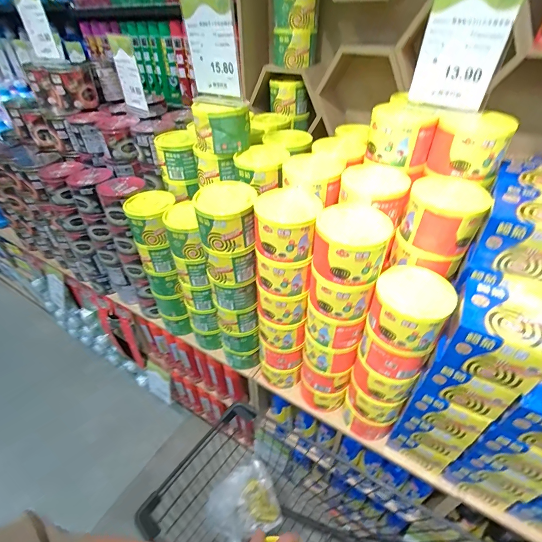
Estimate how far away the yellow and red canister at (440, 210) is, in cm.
64.0
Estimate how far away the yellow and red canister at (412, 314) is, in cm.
63.1
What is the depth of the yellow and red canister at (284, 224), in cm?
68.4
